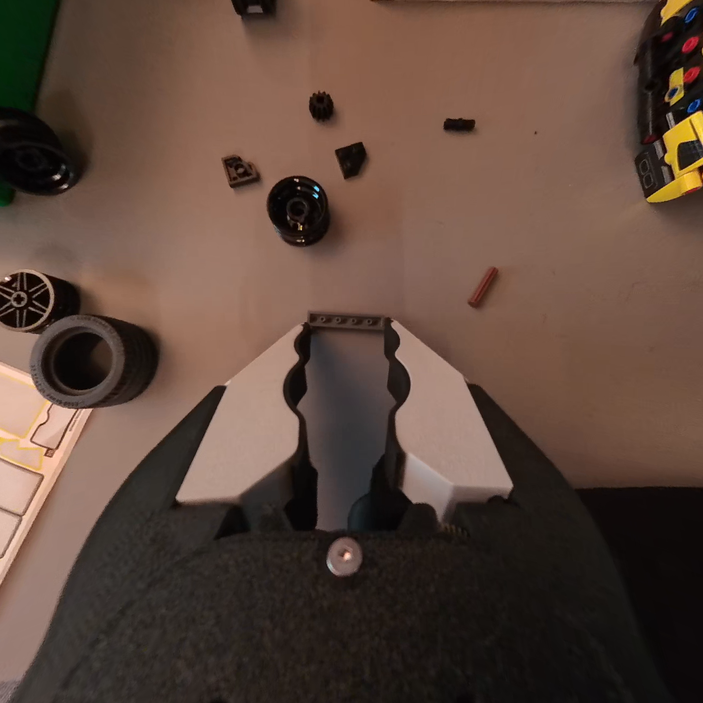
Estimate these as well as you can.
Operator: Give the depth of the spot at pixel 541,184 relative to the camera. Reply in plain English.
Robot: Depth: 6.5 inches.
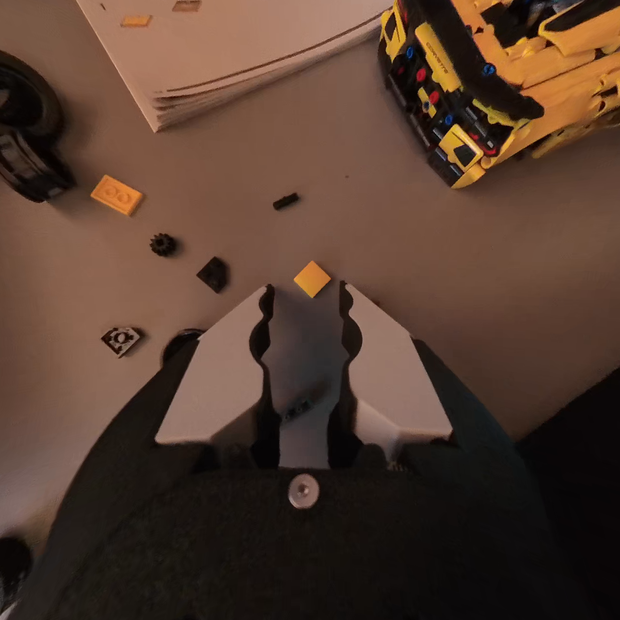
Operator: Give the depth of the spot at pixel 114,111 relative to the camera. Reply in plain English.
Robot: Depth: 6.5 inches.
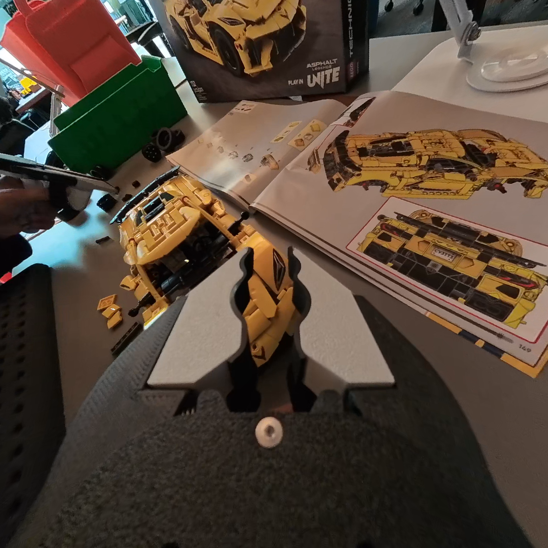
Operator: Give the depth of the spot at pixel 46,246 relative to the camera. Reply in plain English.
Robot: Depth: 17.9 inches.
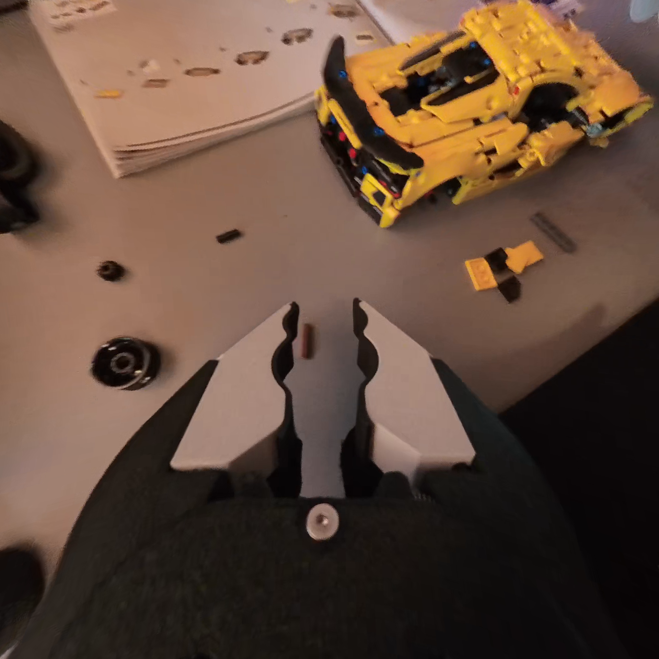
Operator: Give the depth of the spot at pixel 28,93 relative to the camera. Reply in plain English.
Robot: Depth: 8.4 inches.
